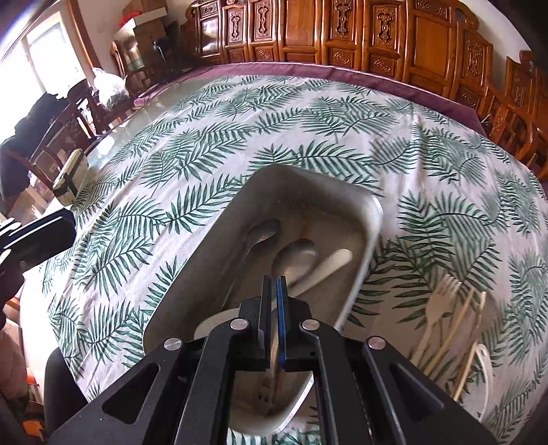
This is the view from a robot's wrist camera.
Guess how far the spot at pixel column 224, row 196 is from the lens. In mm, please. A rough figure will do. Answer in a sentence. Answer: It's roughly 257 millimetres from the lens.
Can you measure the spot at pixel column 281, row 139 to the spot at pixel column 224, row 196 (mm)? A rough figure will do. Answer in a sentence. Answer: That's roughly 132 millimetres.
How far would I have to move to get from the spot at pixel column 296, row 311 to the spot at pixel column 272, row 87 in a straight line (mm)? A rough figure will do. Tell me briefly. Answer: About 519 millimetres, straight-line.
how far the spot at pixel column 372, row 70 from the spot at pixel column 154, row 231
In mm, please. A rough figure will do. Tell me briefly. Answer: ~1165 millimetres
